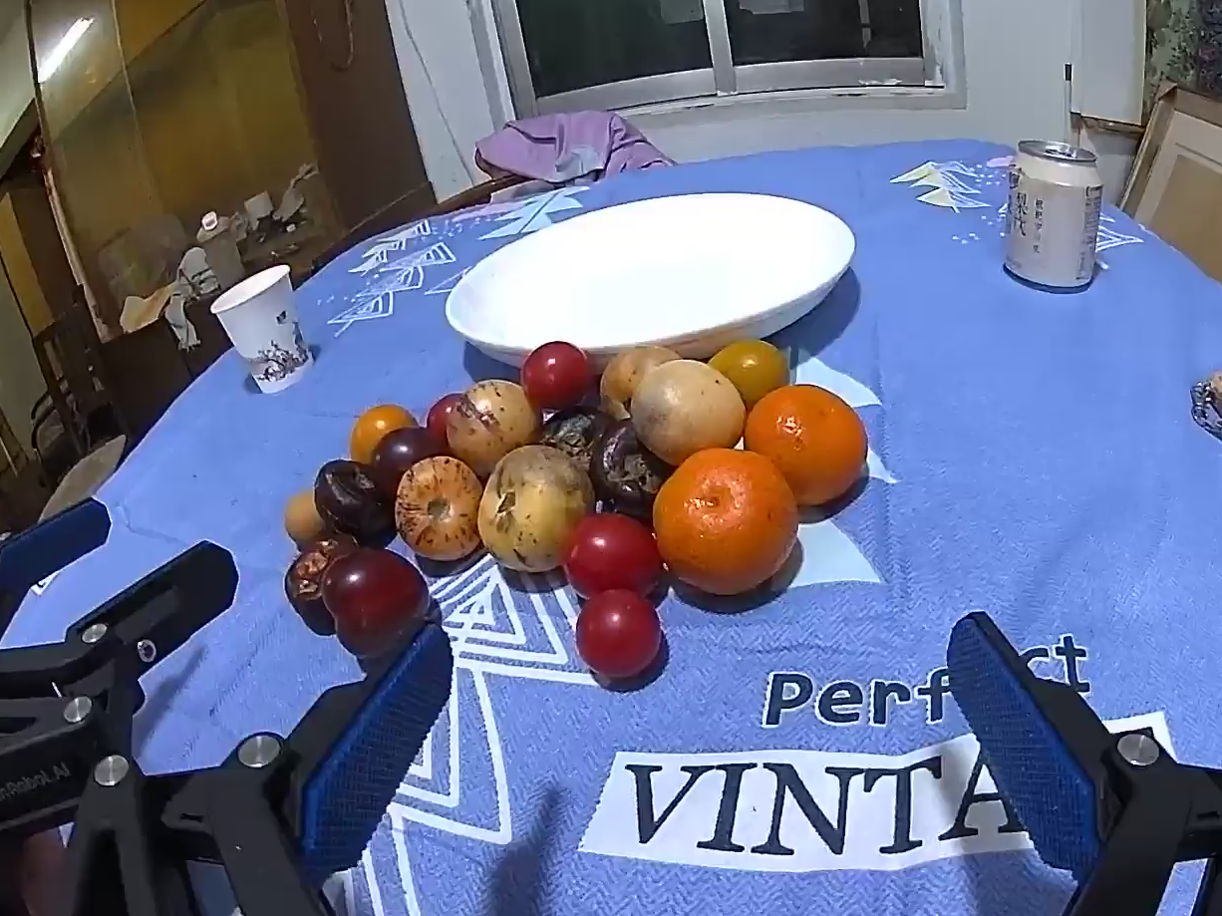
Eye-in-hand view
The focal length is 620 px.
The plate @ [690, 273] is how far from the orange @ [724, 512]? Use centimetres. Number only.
26.1
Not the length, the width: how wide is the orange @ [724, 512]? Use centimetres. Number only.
4.5
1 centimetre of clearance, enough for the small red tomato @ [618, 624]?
no
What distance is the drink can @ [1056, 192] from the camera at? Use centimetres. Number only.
30.2
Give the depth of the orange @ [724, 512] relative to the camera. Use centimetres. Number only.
18.3
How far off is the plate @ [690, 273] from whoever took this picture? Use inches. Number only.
16.0
